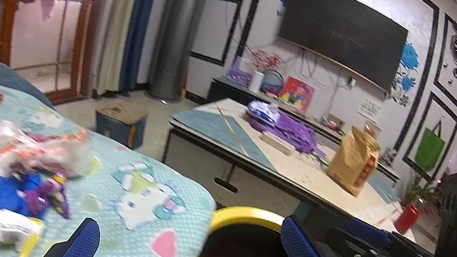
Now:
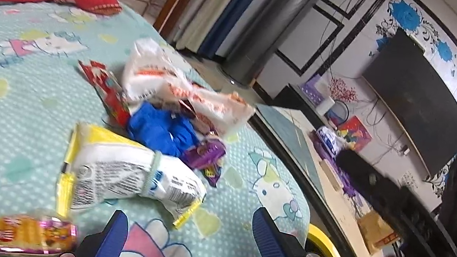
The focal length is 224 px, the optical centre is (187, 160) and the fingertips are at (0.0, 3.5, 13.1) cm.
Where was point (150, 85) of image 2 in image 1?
[6, 159]
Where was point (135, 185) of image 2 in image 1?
out of view
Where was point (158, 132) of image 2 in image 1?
[6, 194]
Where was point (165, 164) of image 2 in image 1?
out of view
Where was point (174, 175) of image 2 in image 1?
[1, 222]
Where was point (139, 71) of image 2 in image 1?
out of view
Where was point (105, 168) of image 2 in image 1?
out of view
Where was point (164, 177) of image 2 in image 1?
out of view
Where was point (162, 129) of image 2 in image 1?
[7, 191]
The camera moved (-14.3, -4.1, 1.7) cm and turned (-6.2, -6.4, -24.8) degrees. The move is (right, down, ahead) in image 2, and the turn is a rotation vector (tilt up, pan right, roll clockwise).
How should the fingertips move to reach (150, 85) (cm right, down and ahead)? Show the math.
Same point in image 1: (6, 159)
Lens distortion: too large to triangulate
Depth ≈ 21.9 cm
Right of the camera ≈ -3.8 cm
Down from the camera ≈ -7.8 cm
From the fingertips = (right, down, depth) - fingertips = (-3.8, -7.8, 21.9) - (0.0, 3.5, 13.1) = (-3.8, -11.3, 8.8) cm
Between the fingers? no
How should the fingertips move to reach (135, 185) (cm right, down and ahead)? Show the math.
Same point in image 1: out of view, so can't triangulate
Depth ≈ 13.7 cm
Right of the camera = (x - centre x) * depth / focal length = (135 - 187) * 13.7 / 224 = -3.2 cm
Down from the camera = (y - centre y) * depth / focal length = (185 - 160) * 13.7 / 224 = 1.5 cm
From the fingertips = (right, down, depth) - fingertips = (-3.2, 1.5, 13.7) - (0.0, 3.5, 13.1) = (-3.2, -2.0, 0.6) cm
Between the fingers? maybe
